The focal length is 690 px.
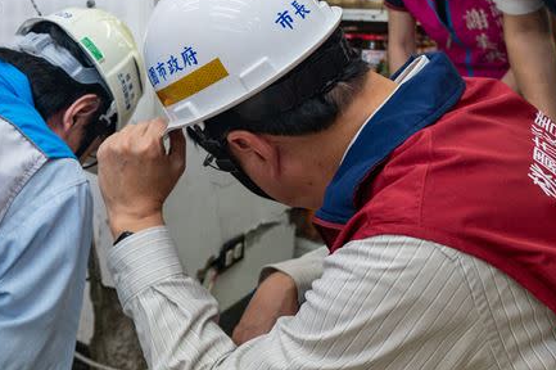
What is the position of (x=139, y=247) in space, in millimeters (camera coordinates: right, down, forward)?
(-218, 98, 1072)

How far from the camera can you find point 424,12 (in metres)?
2.25

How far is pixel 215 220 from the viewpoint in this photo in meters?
2.37

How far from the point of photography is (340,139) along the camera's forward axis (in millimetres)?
1038

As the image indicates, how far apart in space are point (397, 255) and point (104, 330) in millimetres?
1684

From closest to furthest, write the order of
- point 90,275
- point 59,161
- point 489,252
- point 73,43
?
point 489,252
point 59,161
point 73,43
point 90,275

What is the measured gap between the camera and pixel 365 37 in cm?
295

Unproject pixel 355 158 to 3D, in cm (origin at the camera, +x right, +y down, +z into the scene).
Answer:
(11, -4, 98)

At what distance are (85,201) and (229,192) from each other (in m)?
1.42

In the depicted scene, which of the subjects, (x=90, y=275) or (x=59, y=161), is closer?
(x=59, y=161)

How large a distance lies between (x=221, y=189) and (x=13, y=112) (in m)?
1.38

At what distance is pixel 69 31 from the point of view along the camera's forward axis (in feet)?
4.67

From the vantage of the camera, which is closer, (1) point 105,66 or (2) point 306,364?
(2) point 306,364

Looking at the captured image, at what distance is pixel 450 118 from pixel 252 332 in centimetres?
59

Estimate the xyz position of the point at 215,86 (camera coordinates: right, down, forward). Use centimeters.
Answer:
(-10, -16, 110)

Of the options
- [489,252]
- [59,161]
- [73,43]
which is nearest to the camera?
[489,252]

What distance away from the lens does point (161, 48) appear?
1.13 meters

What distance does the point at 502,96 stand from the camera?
1.01 m

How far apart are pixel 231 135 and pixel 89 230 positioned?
0.27m

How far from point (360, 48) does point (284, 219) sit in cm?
80

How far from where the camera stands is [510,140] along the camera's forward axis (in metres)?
0.92

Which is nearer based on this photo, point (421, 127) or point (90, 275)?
point (421, 127)

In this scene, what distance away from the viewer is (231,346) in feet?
3.31
